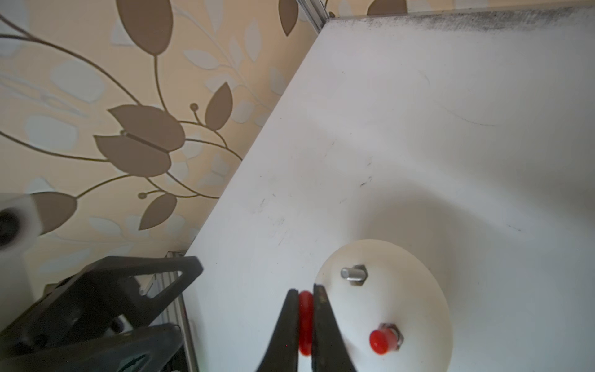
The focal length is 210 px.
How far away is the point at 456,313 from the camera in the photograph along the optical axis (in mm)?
203

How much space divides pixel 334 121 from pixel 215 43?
315mm

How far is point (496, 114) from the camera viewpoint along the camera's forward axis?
0.24 metres

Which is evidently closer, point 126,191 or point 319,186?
point 319,186

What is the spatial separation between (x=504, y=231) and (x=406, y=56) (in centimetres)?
26.7

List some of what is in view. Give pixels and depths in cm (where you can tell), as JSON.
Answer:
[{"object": "red sleeve", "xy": [305, 317], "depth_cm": 7.5}, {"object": "dome", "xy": [402, 290]}]

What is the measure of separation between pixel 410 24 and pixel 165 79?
1.552 ft

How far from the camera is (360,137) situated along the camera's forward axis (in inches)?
13.18

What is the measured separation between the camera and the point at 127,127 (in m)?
0.43

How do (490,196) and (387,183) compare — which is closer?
(490,196)

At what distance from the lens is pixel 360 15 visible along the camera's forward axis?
446 mm

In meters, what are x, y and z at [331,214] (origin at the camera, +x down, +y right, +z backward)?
(0.047, 0.045, -0.321)

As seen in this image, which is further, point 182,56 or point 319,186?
point 182,56

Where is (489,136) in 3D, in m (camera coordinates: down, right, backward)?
(-0.048, 0.210, -0.233)

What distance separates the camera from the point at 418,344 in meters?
0.14

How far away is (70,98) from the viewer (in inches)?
14.35

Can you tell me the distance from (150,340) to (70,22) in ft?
1.56

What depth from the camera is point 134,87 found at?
407mm
